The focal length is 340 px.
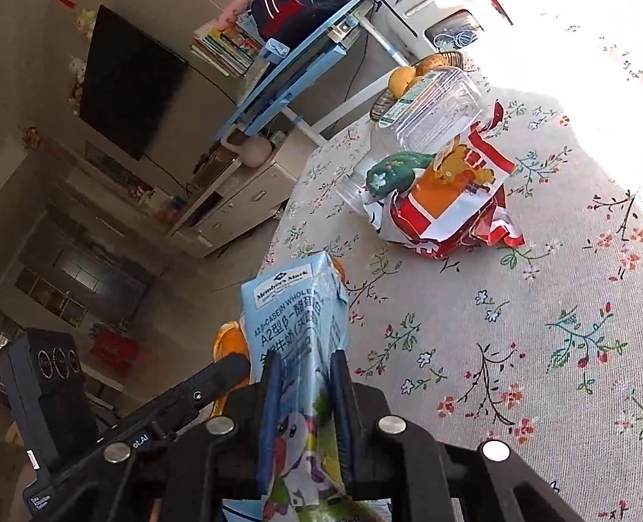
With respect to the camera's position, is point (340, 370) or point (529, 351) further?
point (529, 351)

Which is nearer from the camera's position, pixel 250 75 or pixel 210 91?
pixel 250 75

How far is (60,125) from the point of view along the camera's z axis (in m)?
2.165

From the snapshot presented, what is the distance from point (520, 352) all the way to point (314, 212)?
0.319m

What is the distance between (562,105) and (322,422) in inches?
10.61

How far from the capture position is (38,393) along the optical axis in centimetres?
12.4

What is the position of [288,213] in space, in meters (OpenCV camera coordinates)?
(-0.047, -0.068, 0.476)

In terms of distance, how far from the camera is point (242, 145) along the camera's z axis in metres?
1.539

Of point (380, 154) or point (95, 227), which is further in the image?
point (95, 227)

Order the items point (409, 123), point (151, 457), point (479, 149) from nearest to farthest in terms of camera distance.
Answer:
point (151, 457)
point (479, 149)
point (409, 123)

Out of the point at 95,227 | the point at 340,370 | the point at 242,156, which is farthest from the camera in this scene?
the point at 95,227

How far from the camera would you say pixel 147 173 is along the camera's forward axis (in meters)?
2.575

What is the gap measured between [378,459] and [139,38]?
2.077 metres

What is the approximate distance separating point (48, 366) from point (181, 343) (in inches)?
85.81

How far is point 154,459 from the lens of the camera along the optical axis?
64 mm

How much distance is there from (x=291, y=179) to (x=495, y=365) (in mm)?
1497

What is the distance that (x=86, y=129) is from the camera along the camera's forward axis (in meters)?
2.196

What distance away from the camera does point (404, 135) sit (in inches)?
10.11

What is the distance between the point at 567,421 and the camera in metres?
0.096

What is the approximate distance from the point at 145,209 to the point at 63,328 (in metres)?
2.324

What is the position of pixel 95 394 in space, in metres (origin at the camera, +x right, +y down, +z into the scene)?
(-2.358, 1.374, 2.729)

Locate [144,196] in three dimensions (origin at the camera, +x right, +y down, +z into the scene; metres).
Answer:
(-1.608, -0.614, 2.733)

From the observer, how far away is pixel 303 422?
9.3 centimetres
